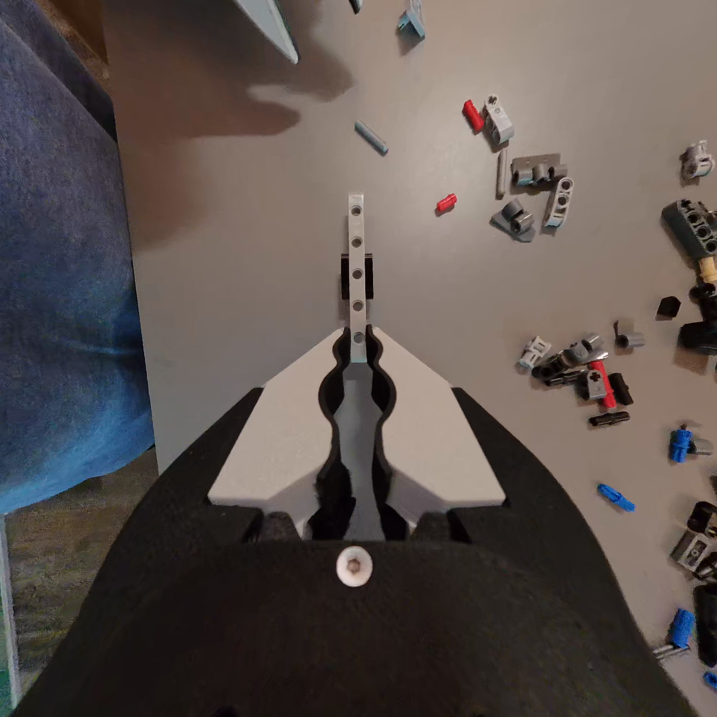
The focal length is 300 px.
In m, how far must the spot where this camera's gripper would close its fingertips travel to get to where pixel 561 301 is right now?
0.106

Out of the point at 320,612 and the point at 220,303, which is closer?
the point at 320,612

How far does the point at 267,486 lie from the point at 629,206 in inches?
8.33

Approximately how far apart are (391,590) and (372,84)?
22.3 centimetres

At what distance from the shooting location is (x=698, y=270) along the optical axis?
15.2cm

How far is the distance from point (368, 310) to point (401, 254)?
0.035 m

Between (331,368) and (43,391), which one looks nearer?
(331,368)

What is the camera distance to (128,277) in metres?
0.172

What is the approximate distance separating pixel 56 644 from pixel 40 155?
6.441 feet

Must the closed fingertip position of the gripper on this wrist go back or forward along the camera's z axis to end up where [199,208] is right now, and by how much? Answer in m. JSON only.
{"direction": "forward", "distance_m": 0.020}

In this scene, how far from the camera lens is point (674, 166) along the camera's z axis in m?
0.154

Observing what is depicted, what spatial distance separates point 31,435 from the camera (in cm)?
14.0

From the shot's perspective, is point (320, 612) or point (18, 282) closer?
point (320, 612)

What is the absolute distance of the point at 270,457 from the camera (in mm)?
72

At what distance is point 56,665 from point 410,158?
0.208m

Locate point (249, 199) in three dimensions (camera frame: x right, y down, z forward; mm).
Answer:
(-62, -90, 170)

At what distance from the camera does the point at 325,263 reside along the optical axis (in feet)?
0.546

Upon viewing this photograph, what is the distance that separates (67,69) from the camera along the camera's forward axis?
0.172 m

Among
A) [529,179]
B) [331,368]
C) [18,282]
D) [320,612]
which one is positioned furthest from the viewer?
[529,179]

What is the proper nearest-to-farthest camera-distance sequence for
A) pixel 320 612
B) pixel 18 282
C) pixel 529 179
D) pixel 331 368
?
pixel 320 612 < pixel 331 368 < pixel 18 282 < pixel 529 179

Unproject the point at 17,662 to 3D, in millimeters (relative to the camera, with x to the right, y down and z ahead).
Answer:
(-1387, 1236, 1223)

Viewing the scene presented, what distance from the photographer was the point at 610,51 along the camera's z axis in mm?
157

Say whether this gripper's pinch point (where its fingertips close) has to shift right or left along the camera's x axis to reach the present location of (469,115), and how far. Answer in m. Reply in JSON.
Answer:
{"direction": "right", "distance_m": 0.058}

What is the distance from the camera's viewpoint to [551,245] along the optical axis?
0.158 metres

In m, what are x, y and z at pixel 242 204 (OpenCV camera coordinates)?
(-0.066, -0.088, 0.171)

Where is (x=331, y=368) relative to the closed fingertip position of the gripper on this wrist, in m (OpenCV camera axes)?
(-0.010, 0.018, -0.050)

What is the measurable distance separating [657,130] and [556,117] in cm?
5.0
